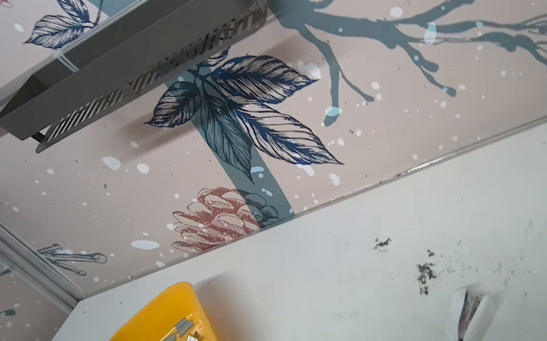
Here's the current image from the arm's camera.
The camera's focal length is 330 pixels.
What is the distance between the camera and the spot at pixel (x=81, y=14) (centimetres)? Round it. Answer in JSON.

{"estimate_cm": 60}

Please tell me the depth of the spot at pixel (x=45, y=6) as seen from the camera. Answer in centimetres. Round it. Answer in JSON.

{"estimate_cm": 61}

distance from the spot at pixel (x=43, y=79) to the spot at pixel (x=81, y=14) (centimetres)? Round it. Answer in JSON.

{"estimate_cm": 11}

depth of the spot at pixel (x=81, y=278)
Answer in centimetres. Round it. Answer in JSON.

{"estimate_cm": 93}

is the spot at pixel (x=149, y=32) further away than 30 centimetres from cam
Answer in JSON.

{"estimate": true}

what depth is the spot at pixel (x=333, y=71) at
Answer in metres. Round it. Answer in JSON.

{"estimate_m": 0.57}

